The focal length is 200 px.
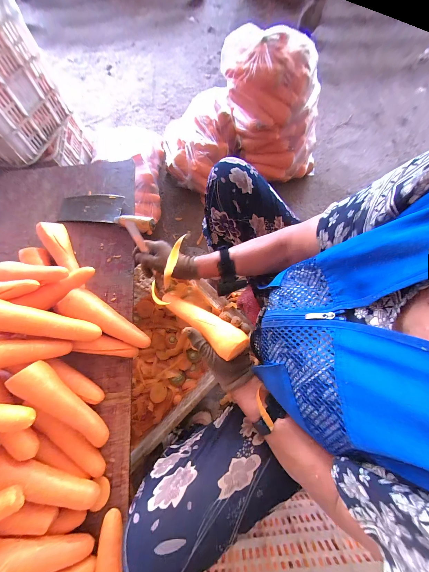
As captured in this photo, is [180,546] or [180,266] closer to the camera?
[180,546]

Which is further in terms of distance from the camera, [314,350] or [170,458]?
[170,458]

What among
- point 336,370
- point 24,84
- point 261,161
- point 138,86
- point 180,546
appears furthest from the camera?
point 138,86

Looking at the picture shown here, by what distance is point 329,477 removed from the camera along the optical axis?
0.26m

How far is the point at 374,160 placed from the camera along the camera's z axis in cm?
94.8

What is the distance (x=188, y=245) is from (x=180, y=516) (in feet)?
2.66

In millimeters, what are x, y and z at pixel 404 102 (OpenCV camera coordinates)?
(968, -933, 995)

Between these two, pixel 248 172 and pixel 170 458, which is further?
pixel 248 172

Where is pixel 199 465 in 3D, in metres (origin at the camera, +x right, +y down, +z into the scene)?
(-0.024, 0.279, 0.303)

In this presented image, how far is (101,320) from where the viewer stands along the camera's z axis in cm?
40.2

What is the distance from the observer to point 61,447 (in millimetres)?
344

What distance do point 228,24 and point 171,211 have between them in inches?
49.22

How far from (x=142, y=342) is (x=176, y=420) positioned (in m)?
0.21

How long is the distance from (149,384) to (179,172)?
80.8 cm

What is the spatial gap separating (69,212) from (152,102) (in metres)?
1.01

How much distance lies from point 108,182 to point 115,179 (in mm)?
18

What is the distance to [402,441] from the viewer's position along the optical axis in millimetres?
165

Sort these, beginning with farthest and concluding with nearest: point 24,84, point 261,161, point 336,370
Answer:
point 261,161
point 24,84
point 336,370

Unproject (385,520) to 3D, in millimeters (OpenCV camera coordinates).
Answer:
(162, 223, 186)

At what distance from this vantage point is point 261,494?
284 mm

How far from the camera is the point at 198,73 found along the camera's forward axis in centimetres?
109.5

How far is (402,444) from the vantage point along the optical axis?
16.5 cm

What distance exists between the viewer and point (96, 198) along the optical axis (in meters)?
0.53
